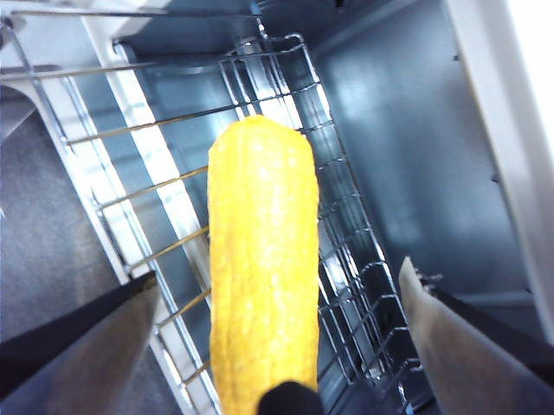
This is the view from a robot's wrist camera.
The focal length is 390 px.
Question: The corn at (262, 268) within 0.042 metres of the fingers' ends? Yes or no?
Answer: yes

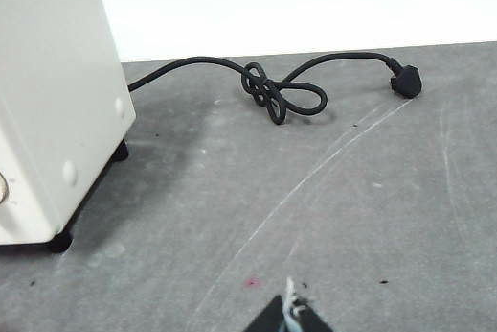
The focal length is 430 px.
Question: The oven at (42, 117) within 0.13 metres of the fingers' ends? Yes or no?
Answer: no

